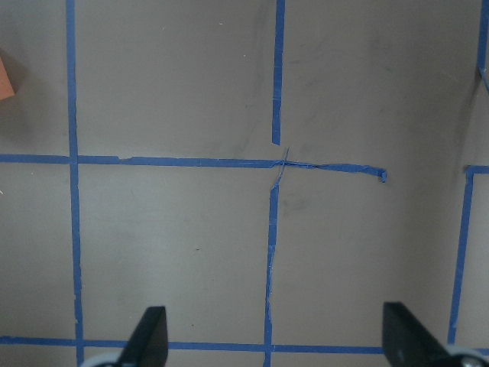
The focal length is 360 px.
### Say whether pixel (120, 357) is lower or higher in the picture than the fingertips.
lower

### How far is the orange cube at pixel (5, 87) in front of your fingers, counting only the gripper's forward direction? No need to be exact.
27 cm

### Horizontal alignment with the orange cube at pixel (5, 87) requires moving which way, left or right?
left

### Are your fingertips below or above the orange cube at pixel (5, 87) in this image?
below

